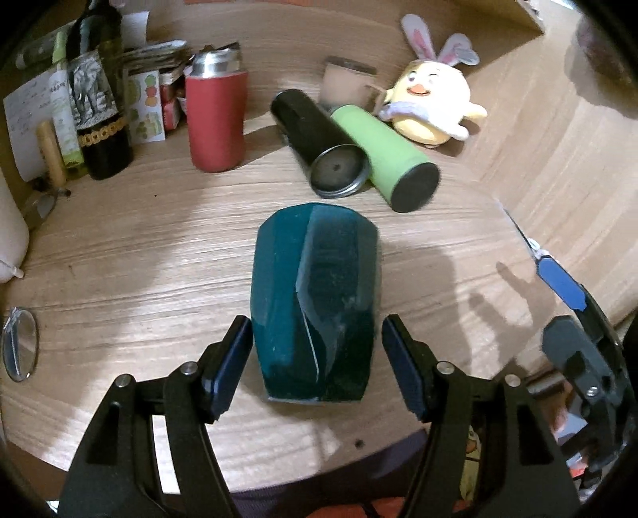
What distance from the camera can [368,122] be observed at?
25.7 centimetres

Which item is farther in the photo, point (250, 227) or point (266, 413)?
point (250, 227)

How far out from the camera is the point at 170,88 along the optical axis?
22.2 cm

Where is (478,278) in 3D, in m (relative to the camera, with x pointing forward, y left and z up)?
(0.219, -0.168, -0.020)

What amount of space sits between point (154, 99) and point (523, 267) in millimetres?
546

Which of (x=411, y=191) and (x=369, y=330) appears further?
(x=411, y=191)

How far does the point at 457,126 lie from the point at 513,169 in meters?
0.126

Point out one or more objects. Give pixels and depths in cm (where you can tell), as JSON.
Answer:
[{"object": "wine bottle", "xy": [99, 99]}, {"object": "black tumbler", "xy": [314, 139], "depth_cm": 21.1}, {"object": "dark teal faceted cup", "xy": [314, 303], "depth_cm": 9.6}, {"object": "round lens", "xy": [19, 343]}, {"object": "wooden desk", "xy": [139, 247], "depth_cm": 16.2}, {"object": "red flask", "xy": [215, 115], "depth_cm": 18.4}]

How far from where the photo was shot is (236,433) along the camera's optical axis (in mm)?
104

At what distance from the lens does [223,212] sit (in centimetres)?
20.3

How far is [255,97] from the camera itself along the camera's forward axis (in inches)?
14.31

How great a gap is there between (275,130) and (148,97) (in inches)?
7.77

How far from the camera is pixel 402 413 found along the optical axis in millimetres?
128

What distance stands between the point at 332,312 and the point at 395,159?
0.183 m

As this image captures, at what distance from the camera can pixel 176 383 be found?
0.203 feet

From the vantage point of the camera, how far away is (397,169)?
21.3cm

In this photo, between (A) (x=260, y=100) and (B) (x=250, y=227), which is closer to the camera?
(B) (x=250, y=227)

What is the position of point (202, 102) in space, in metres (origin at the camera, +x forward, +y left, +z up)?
(0.169, 0.105, 0.141)
